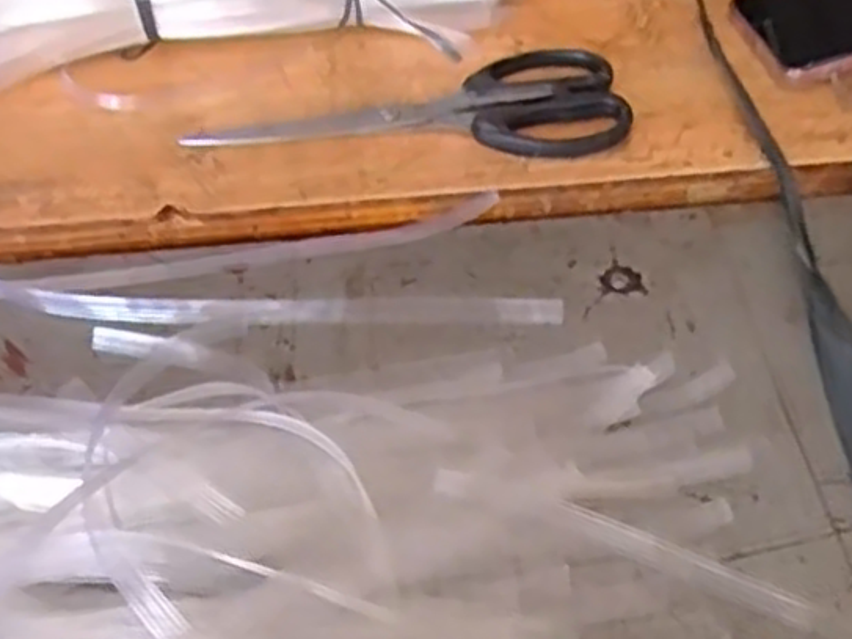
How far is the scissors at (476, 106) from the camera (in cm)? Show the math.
Opposite edges: (184, 137), (627, 137)
True span across the view ~ 20.5 cm
Span in the image = 627 - 184 = 443 px
Focal length ~ 1020 px
Distance = focal length * true span / span in the image = 1020 * 20.5 / 443 = 47.2 cm
